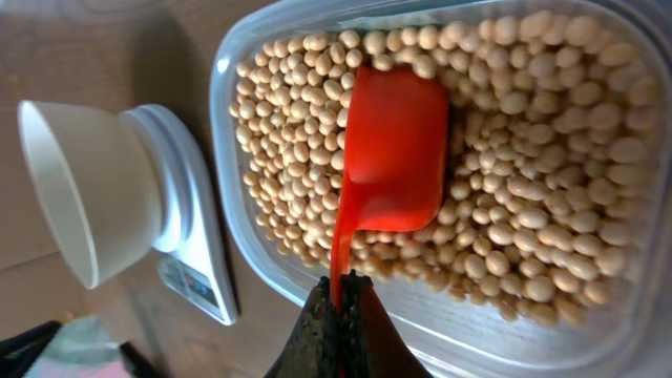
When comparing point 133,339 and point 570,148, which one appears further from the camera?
point 133,339

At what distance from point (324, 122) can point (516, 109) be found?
67 millimetres

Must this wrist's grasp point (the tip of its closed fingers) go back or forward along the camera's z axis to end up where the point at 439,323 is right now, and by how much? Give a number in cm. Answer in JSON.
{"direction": "forward", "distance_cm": 2.9}

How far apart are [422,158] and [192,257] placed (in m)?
0.294

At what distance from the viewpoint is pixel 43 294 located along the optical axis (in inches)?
35.98

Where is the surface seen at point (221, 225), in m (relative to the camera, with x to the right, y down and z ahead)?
(-0.106, 0.036, 0.323)

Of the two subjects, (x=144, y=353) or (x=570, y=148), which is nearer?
(x=570, y=148)

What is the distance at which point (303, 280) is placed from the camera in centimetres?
15.0

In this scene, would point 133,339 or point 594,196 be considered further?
point 133,339

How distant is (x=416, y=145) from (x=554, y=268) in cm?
5.4

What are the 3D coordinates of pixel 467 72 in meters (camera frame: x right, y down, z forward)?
(0.041, -0.034, 0.102)

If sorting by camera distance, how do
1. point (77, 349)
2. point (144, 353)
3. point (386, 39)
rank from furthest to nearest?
1. point (77, 349)
2. point (144, 353)
3. point (386, 39)

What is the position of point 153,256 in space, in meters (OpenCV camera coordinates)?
(-0.253, 0.098, 0.480)

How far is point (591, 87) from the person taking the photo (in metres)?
0.084

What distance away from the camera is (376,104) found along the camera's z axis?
0.347ft

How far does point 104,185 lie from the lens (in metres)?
0.253

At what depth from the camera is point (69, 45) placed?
1.608 feet

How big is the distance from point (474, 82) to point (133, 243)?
289 mm

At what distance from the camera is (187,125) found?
1.048ft

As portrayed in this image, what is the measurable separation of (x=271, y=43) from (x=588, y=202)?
115 mm

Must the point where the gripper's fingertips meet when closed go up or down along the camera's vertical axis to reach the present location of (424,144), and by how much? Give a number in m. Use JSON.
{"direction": "up", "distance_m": 0.048}

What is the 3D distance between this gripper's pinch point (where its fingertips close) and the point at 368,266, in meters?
0.042

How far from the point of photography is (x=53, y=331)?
37.0cm

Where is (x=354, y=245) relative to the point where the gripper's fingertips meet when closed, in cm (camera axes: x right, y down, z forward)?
(0.9, -1.2, 4.1)

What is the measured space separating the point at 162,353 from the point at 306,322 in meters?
0.649

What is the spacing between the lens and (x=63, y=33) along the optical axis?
492mm

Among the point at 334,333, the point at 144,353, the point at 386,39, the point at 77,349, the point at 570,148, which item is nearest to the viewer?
the point at 334,333
